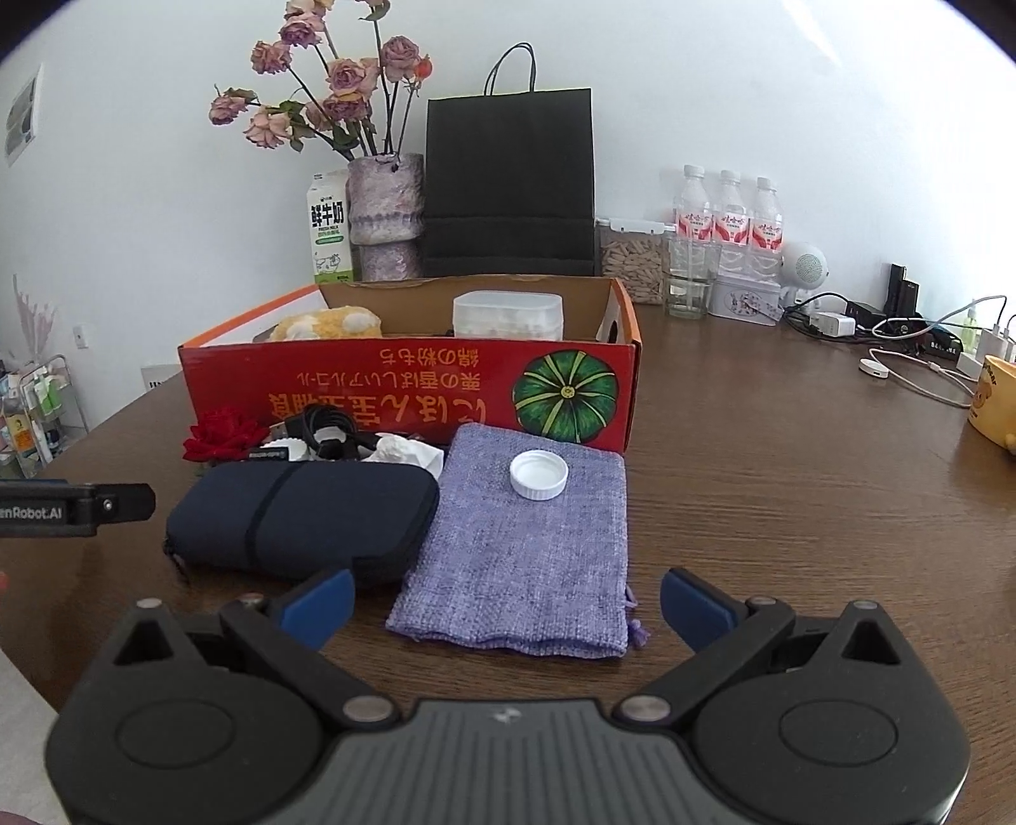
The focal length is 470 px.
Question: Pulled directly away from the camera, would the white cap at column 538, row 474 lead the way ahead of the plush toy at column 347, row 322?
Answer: no

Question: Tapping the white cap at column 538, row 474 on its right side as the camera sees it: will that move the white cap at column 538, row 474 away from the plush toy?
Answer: no

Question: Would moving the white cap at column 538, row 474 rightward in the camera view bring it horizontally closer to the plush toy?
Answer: no

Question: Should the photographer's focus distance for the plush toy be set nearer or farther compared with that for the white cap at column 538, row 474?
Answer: farther

